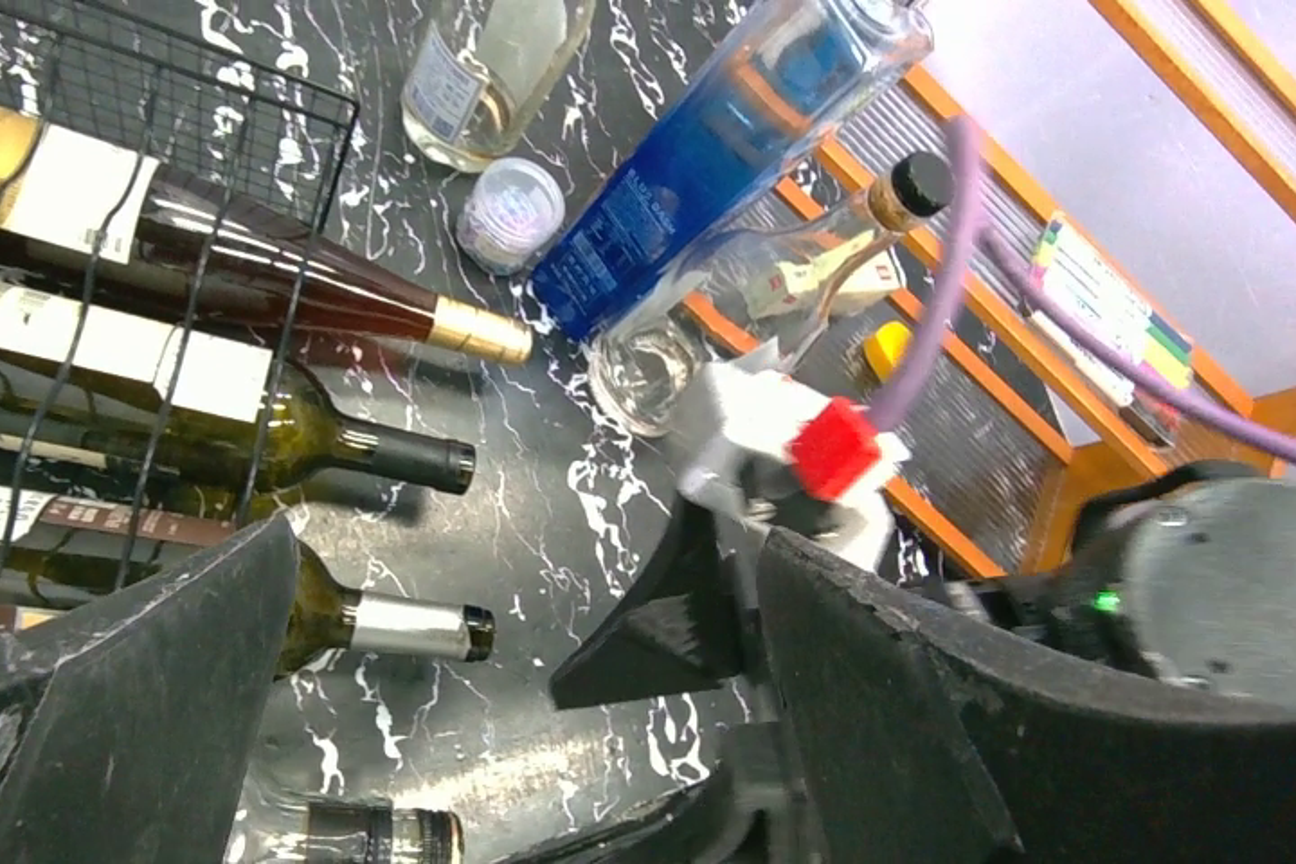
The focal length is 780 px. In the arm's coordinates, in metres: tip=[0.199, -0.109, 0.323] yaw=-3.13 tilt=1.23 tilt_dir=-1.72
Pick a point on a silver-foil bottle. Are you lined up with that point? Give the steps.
Silver-foil bottle: pixel (407, 627)
Spot straight below the gripper: (313, 630)
Gap right in the image ~ 0.045 m
Gap up in the image ~ 0.002 m
Image right, in the arm's axes = (cos(yaw), sin(yaw)) = (cos(-3.13), sin(-3.13)) = (-1.000, -0.012)
Image up, in the arm's axes = (-sin(yaw), cos(yaw)) = (0.012, -1.000)
Move = gap right * image right + gap up * image up = 0.045 * (-1.000, -0.012) + 0.002 * (0.012, -1.000) = (-0.045, -0.003) m
Target = tip + move = (0.199, -0.109) + (-0.045, -0.003) = (0.154, -0.112) m
Length of the move = sqrt((-0.045)**2 + (-0.003)**2) = 0.045 m
Lined up (within 0.02 m)? 0.045 >= 0.02, so no
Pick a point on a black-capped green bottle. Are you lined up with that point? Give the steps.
Black-capped green bottle: pixel (326, 443)
Spot straight below the gripper: (313, 630)
Gap right in the image ~ 0.000 m
Gap up in the image ~ 0.092 m
Image right, in the arm's axes = (cos(yaw), sin(yaw)) = (cos(-3.13), sin(-3.13)) = (-1.000, -0.012)
Image up, in the arm's axes = (-sin(yaw), cos(yaw)) = (0.012, -1.000)
Move = gap right * image right + gap up * image up = 0.000 * (-1.000, -0.012) + 0.092 * (0.012, -1.000) = (0.001, -0.092) m
Target = tip + move = (0.199, -0.109) + (0.001, -0.092) = (0.200, -0.201) m
Length of the move = sqrt(0.001**2 + (-0.092)**2) = 0.092 m
Lined up (within 0.02 m)? 0.092 >= 0.02, so no
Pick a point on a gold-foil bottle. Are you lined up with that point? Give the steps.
Gold-foil bottle: pixel (326, 297)
Spot straight below the gripper: (313, 630)
Gap right in the image ~ -0.006 m
Gap up in the image ~ 0.175 m
Image right, in the arm's axes = (cos(yaw), sin(yaw)) = (cos(-3.13), sin(-3.13)) = (-1.000, -0.012)
Image up, in the arm's axes = (-sin(yaw), cos(yaw)) = (0.012, -1.000)
Move = gap right * image right + gap up * image up = -0.006 * (-1.000, -0.012) + 0.175 * (0.012, -1.000) = (0.008, -0.175) m
Target = tip + move = (0.199, -0.109) + (0.008, -0.175) = (0.207, -0.284) m
Length of the move = sqrt(0.008**2 + (-0.175)**2) = 0.175 m
Lined up (within 0.02 m)? 0.175 >= 0.02, so no
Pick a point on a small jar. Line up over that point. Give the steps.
Small jar: pixel (510, 213)
Spot straight below the gripper: (313, 630)
Gap right in the image ~ 0.103 m
Gap up in the image ~ 0.263 m
Image right, in the arm's axes = (cos(yaw), sin(yaw)) = (cos(-3.13), sin(-3.13)) = (-1.000, -0.012)
Image up, in the arm's axes = (-sin(yaw), cos(yaw)) = (0.012, -1.000)
Move = gap right * image right + gap up * image up = 0.103 * (-1.000, -0.012) + 0.263 * (0.012, -1.000) = (-0.100, -0.264) m
Target = tip + move = (0.199, -0.109) + (-0.100, -0.264) = (0.099, -0.373) m
Length of the move = sqrt((-0.100)**2 + (-0.264)**2) = 0.282 m
Already lined up (within 0.02 m)? 0.282 >= 0.02, so no
